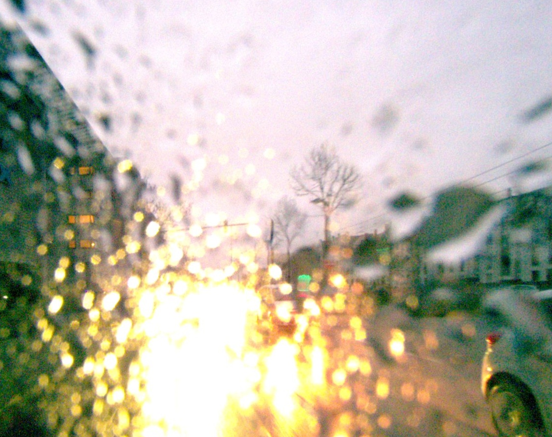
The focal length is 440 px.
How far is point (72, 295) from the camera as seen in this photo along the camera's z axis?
48084 mm

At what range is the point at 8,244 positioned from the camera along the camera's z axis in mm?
31022

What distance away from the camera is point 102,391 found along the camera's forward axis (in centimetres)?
671

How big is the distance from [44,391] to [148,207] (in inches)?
792

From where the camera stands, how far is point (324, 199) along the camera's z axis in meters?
26.0

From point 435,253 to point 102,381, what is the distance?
271ft

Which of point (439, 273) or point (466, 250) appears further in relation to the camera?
point (439, 273)

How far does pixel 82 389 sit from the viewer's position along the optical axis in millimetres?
6839

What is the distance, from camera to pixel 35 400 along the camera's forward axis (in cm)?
602

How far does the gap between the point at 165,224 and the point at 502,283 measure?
54877 millimetres

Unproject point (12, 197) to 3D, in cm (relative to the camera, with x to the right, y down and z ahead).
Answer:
(-2081, -195, 3242)

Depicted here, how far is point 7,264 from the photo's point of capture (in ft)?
108

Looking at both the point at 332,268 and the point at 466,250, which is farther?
the point at 466,250

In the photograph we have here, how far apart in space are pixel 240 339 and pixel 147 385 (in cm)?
669

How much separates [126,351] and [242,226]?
64.9 feet

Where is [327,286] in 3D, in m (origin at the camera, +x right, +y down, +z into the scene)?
(2.84, 4.14, 27.89)

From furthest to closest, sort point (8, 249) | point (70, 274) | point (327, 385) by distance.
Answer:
1. point (70, 274)
2. point (8, 249)
3. point (327, 385)

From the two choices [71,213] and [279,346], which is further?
[71,213]

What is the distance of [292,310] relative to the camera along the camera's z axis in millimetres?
15723

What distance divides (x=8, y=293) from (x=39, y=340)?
16868 millimetres

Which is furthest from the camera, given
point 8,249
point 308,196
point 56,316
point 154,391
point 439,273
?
point 439,273

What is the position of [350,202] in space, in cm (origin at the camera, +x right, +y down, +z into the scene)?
(363, -69, 2606)

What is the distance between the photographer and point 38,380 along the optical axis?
7.37m
